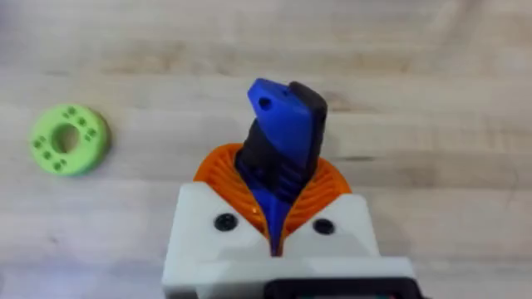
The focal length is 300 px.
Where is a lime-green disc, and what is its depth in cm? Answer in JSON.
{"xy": [71, 116], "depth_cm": 39.0}
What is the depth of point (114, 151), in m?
0.40
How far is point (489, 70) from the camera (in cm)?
41.5
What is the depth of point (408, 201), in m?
0.38
